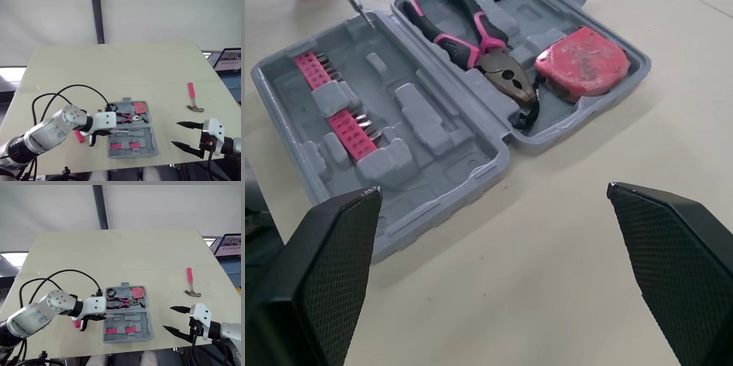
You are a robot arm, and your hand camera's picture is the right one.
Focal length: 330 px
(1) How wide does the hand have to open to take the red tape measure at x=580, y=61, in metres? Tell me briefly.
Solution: The real-world width of the red tape measure at x=580, y=61 is close to 0.059 metres.
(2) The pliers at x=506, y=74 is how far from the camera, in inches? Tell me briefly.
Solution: From where the picture was taken, the pliers at x=506, y=74 is about 9.9 inches away.
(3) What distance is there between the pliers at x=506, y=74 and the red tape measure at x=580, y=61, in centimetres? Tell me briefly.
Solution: From the pliers at x=506, y=74 to the red tape measure at x=580, y=61 it is 5.4 centimetres.
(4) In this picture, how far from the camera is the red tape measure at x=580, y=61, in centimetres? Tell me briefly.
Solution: The depth of the red tape measure at x=580, y=61 is 24.0 centimetres.
